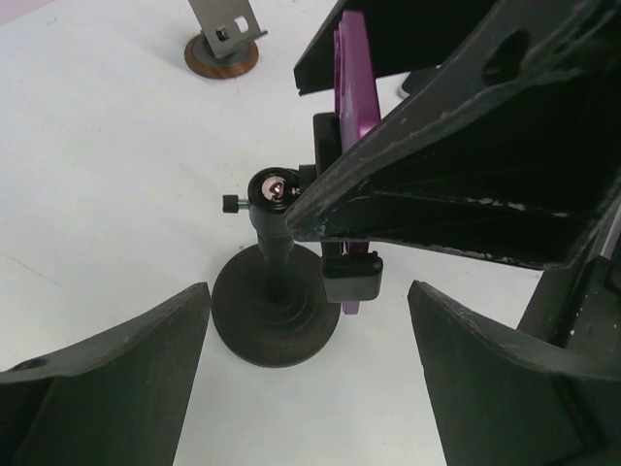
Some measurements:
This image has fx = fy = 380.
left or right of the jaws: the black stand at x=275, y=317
Left

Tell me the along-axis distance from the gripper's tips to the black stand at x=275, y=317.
Around 0.07 metres

